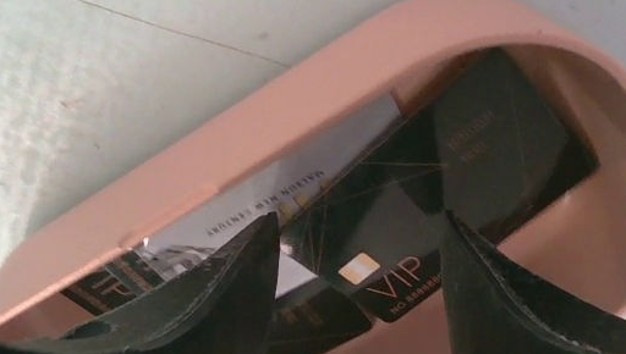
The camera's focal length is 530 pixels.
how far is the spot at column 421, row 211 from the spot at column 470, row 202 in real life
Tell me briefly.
0.6 inches
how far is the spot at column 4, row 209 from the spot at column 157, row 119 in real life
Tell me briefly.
2.2 inches
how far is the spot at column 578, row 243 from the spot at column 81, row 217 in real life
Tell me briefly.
5.4 inches
